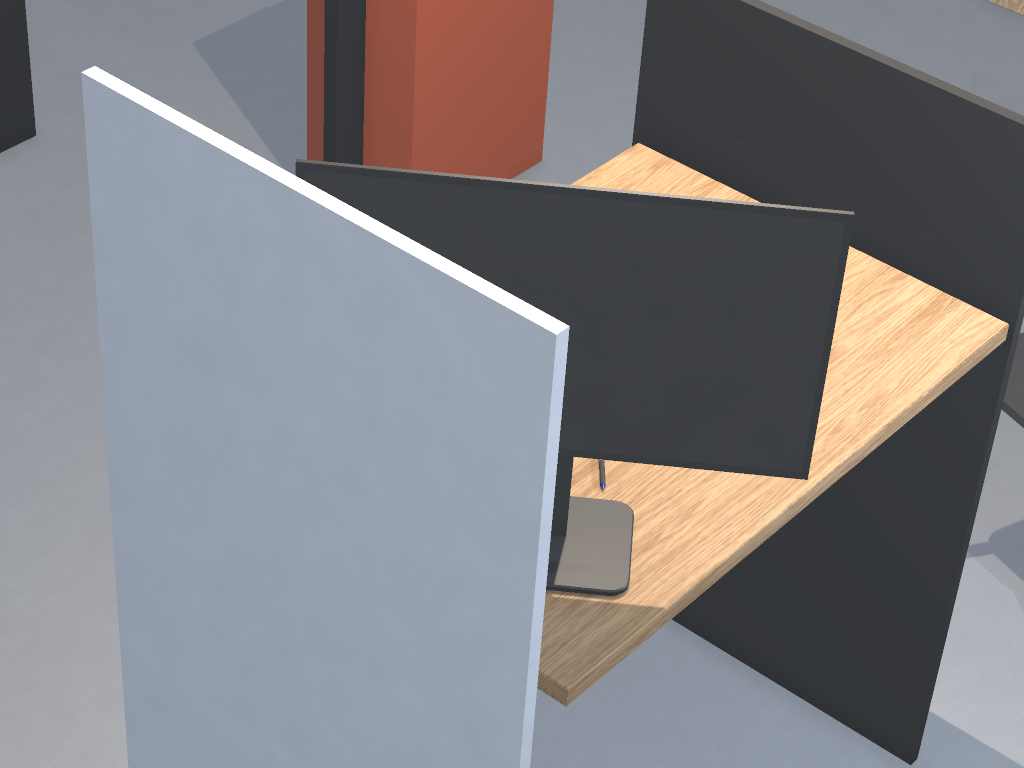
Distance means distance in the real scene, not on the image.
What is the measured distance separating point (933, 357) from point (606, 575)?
67.6 centimetres

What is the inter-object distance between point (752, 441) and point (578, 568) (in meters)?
0.272

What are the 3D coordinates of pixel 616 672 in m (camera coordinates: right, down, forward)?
(0.180, 0.497, 3.983)

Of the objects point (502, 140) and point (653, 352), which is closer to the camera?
point (653, 352)

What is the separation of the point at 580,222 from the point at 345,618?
1.843ft

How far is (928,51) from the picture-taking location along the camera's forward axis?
573.9 cm

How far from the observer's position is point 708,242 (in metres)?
2.570

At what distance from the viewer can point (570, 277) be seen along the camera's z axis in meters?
2.615

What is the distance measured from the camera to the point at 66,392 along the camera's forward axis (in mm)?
4498

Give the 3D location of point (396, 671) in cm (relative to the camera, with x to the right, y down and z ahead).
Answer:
(-13.6, 33.9, 272.3)

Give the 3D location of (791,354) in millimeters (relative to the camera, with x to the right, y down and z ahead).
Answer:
(321, -34, 2655)

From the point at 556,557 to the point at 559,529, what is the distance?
0.135 feet

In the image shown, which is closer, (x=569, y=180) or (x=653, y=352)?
(x=653, y=352)

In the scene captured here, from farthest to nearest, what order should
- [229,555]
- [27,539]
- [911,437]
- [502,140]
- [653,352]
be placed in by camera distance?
[502,140] > [27,539] > [911,437] > [229,555] > [653,352]

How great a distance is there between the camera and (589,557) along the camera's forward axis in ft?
9.324

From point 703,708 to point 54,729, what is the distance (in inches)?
42.73

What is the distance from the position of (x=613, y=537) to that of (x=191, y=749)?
69.9cm

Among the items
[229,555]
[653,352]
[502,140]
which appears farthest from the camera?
[502,140]

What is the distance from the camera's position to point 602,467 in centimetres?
298.2

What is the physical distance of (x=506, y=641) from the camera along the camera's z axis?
254.8 centimetres

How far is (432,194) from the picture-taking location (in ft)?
8.406

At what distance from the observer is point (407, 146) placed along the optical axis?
15.832 feet

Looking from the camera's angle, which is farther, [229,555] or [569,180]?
[569,180]
